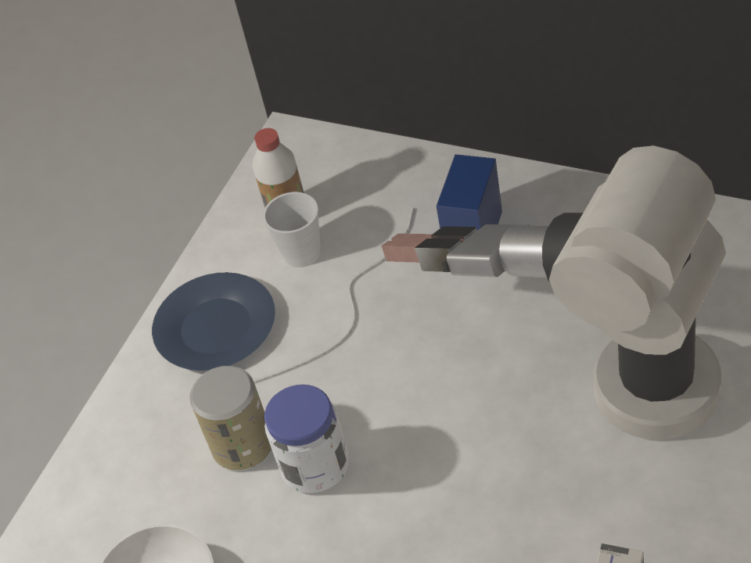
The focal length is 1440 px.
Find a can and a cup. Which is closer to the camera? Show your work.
Can: at (231, 417), depth: about 157.6 cm
Cup: at (294, 227), depth: about 186.2 cm
Depths: 157.6 < 186.2
Closer to the camera: can
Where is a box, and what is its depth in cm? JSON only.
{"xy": [470, 193], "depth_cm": 175.1}
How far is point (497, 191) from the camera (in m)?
1.819
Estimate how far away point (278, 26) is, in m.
1.911
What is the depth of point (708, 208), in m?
1.437
